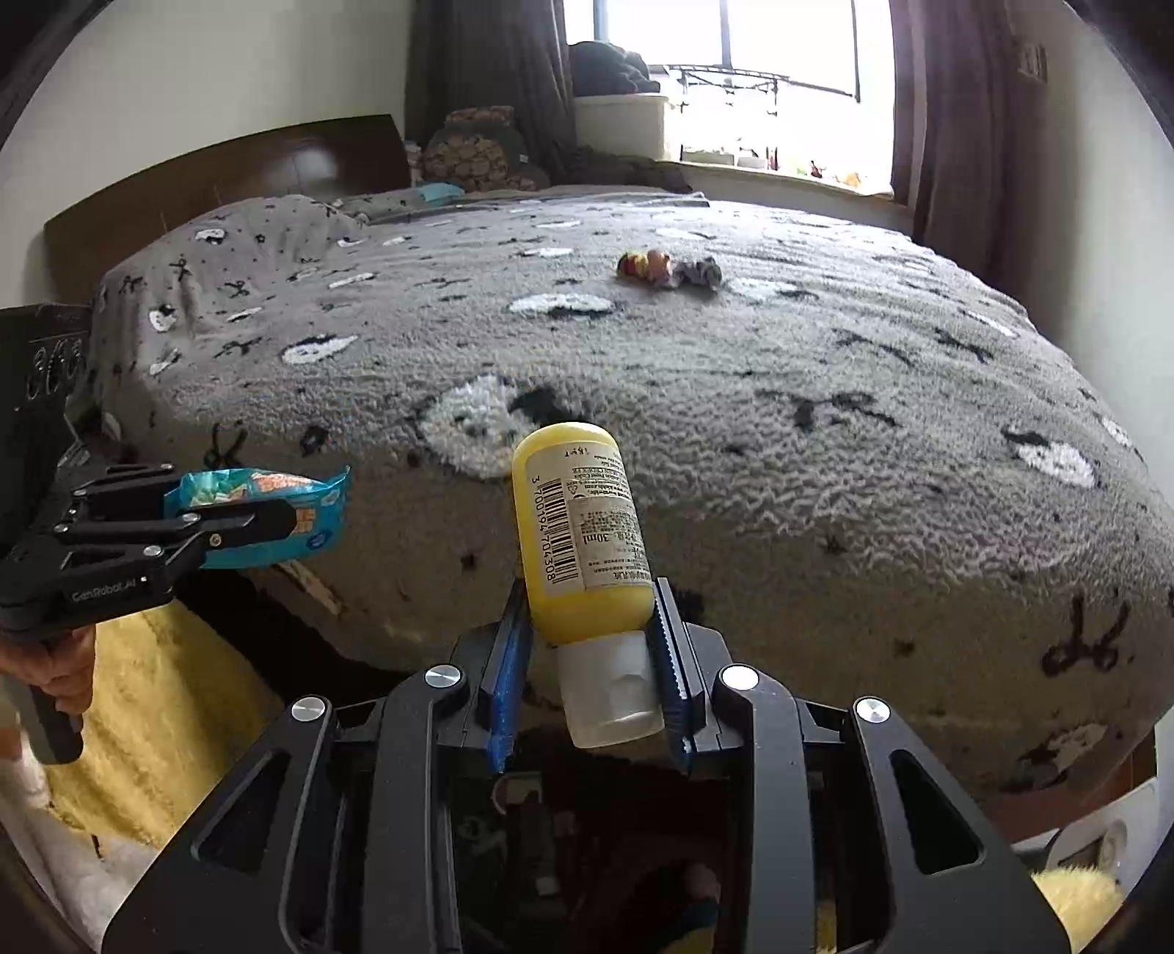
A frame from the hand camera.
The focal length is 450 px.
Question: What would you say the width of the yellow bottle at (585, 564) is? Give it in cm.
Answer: About 2.9 cm

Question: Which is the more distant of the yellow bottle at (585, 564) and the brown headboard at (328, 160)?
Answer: The brown headboard

